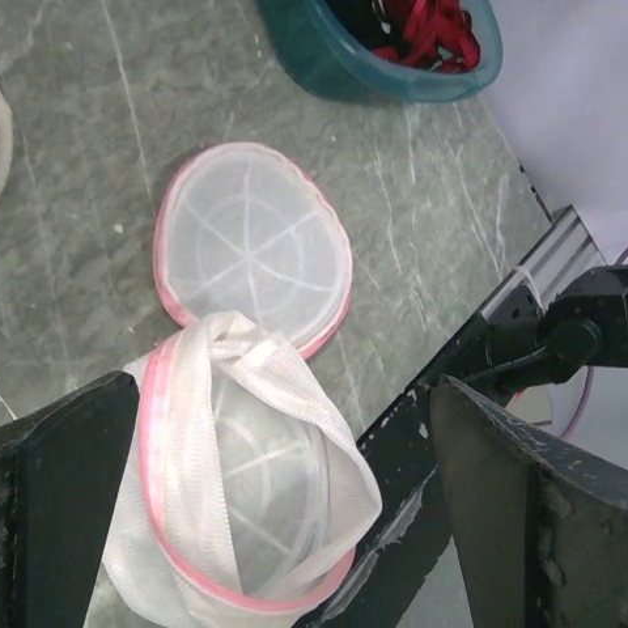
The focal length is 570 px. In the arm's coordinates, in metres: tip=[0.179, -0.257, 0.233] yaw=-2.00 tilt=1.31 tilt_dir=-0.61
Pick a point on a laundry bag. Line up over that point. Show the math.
Laundry bag: at (250, 504)
Spot straight below the gripper: (71, 460)
Error right in the picture ≈ 0.113 m
Error up in the picture ≈ -0.019 m
Picture right, in the arm's axes = (cos(yaw), sin(yaw)) = (cos(-2.00), sin(-2.00)) = (-0.416, -0.909)
Picture up, in the arm's axes = (-sin(yaw), cos(yaw)) = (0.909, -0.416)
Move = error right × picture right + error up × picture up = 0.113 × (-0.416, -0.909) + (-0.019) × (0.909, -0.416) = (-0.064, -0.095) m
New position = tip + move = (0.179, -0.257) + (-0.064, -0.095) = (0.115, -0.352) m
Distance to move = √((-0.064)² + (-0.095)²) = 0.115 m
Lined up already (within 0.02 m)? 0.115 ≥ 0.02, so no
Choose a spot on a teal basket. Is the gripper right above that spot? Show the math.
Teal basket: at (339, 71)
Spot straight below the gripper: (71, 460)
Error right in the picture ≈ 0.146 m
Error up in the picture ≈ 0.317 m
Picture right, in the arm's axes = (cos(yaw), sin(yaw)) = (cos(-2.00), sin(-2.00)) = (-0.416, -0.909)
Picture up, in the arm's axes = (-sin(yaw), cos(yaw)) = (0.909, -0.416)
Move = error right × picture right + error up × picture up = 0.146 × (-0.416, -0.909) + 0.317 × (0.909, -0.416) = (0.227, -0.265) m
New position = tip + move = (0.179, -0.257) + (0.227, -0.265) = (0.406, -0.522) m
Distance to move = √(0.227² + (-0.265)²) = 0.349 m
Lined up (within 0.02 m)? 0.349 ≥ 0.02, so no
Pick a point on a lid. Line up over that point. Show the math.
Lid: at (250, 249)
Spot straight below the gripper: (71, 460)
Error right in the picture ≈ 0.101 m
Error up in the picture ≈ 0.159 m
Picture right, in the arm's axes = (cos(yaw), sin(yaw)) = (cos(-2.00), sin(-2.00)) = (-0.416, -0.909)
Picture up, in the arm's axes = (-sin(yaw), cos(yaw)) = (0.909, -0.416)
Move = error right × picture right + error up × picture up = 0.101 × (-0.416, -0.909) + 0.159 × (0.909, -0.416) = (0.103, -0.158) m
New position = tip + move = (0.179, -0.257) + (0.103, -0.158) = (0.282, -0.415) m
Distance to move = √(0.103² + (-0.158)²) = 0.189 m
Lined up already (within 0.02 m)? 0.189 ≥ 0.02, so no
